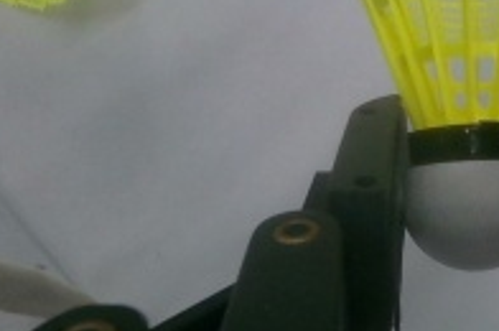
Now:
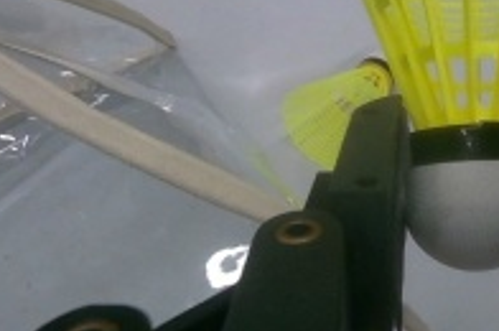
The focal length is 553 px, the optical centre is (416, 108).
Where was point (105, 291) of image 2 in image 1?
out of view
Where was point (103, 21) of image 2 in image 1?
out of view
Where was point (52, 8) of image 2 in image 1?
out of view
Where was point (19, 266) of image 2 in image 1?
out of view
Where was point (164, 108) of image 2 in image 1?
out of view
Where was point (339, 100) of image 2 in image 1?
out of view
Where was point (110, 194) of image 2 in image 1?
out of view
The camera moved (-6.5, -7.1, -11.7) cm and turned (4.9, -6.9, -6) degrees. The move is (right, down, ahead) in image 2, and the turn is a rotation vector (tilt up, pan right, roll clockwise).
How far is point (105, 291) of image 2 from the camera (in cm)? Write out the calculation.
Match in image 1: out of view, so can't triangulate
Depth: about 27.6 cm
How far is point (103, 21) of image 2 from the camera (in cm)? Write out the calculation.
Match in image 1: out of view, so can't triangulate
Depth: about 33.7 cm
